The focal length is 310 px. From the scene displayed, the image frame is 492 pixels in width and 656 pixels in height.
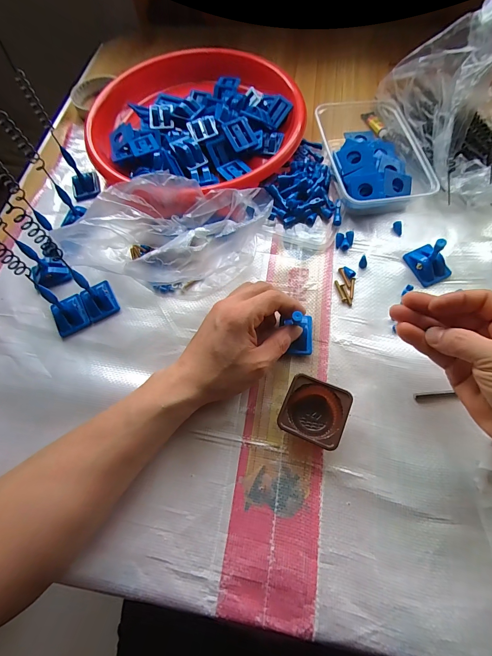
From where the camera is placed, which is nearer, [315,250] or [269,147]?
[315,250]

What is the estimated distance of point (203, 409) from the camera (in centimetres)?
30.3

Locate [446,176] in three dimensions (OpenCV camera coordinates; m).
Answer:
(0.241, -0.182, 0.373)

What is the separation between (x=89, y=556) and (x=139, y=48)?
0.792 meters

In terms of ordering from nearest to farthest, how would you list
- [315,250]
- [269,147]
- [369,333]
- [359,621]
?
1. [359,621]
2. [369,333]
3. [315,250]
4. [269,147]

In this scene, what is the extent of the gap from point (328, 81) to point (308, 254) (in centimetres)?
35.0

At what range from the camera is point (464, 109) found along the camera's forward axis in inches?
13.52

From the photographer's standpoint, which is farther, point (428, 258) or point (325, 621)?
point (428, 258)

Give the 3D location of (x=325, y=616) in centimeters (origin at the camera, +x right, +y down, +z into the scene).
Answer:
(5.9, 21.6, 23.2)

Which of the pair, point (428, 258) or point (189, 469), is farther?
point (428, 258)

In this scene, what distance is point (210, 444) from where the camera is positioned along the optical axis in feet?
0.949

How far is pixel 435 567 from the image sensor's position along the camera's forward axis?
24.2 centimetres

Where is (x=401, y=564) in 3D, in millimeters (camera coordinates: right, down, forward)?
(122, 186, 243)

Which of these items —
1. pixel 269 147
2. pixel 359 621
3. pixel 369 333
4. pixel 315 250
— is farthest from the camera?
pixel 269 147

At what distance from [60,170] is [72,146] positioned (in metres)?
0.049

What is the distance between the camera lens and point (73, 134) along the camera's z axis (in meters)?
0.482

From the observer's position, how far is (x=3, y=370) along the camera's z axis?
329 millimetres

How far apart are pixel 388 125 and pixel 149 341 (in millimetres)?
431

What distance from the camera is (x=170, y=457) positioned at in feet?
0.933

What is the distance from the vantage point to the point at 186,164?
413mm

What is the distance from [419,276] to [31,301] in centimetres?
44.2

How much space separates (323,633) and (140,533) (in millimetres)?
160

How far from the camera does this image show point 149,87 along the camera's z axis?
0.487 metres
